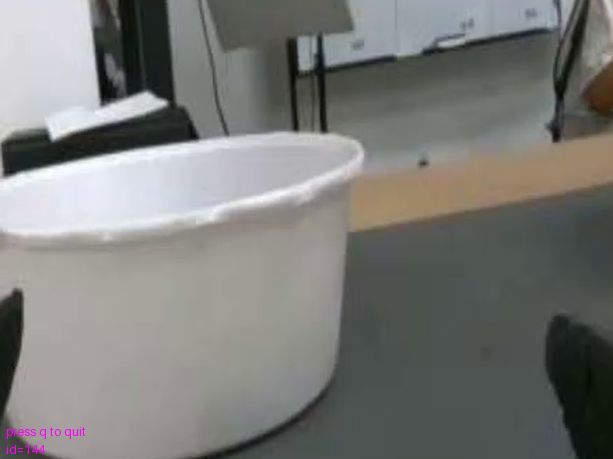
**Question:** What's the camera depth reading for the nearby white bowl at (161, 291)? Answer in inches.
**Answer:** 10.9 inches

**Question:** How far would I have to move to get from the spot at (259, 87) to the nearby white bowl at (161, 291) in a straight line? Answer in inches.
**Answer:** 111.9 inches

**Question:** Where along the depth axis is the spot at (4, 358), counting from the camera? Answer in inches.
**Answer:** 4.5 inches

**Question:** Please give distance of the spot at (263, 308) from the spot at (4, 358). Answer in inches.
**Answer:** 7.7 inches

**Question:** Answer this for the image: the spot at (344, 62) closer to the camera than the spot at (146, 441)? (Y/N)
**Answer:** N

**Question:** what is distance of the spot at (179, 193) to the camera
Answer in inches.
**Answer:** 18.6 inches

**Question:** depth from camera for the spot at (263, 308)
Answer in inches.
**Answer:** 12.1 inches

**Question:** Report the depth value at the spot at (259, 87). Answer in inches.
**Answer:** 121.0 inches

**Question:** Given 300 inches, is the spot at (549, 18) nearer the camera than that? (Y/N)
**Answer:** Y

